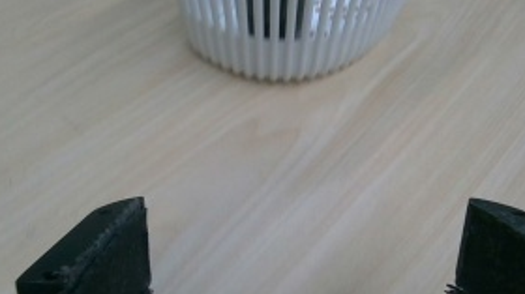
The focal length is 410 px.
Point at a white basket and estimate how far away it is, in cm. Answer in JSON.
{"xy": [321, 10], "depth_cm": 19.1}
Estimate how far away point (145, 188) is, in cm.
19.4
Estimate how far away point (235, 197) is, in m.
0.19
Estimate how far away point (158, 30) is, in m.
0.26
